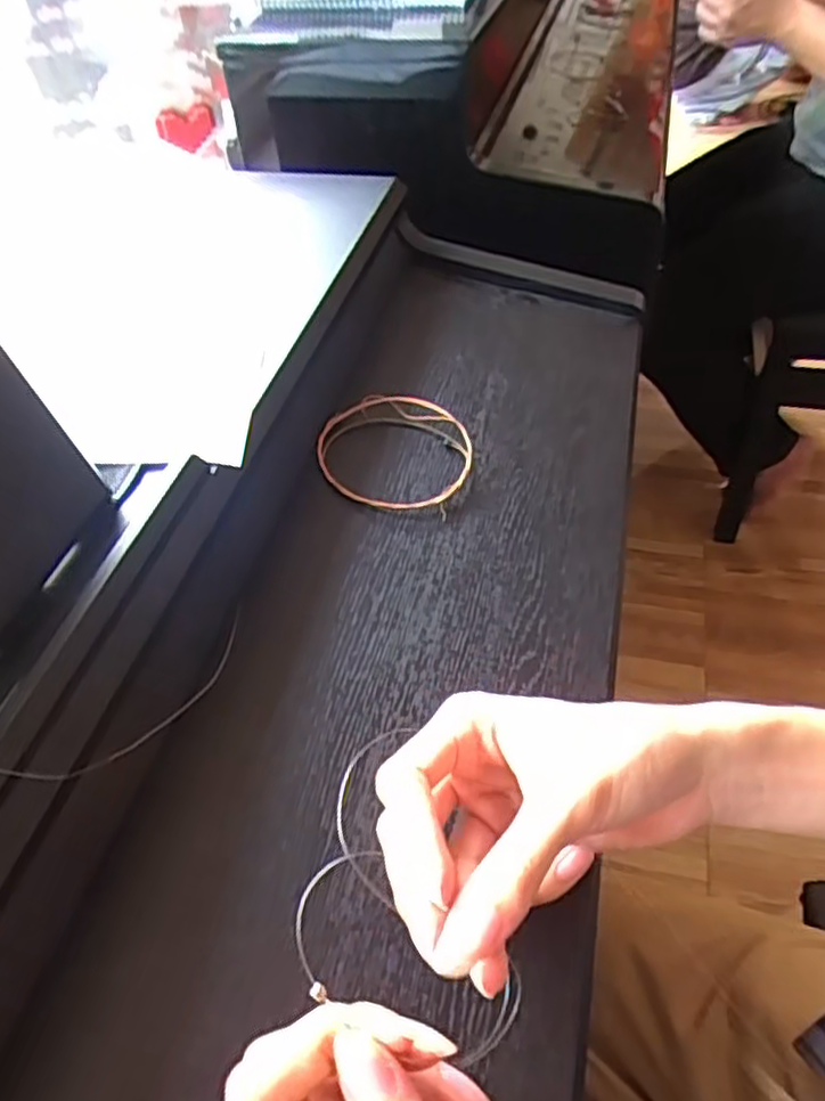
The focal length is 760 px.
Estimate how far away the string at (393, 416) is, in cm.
46.7
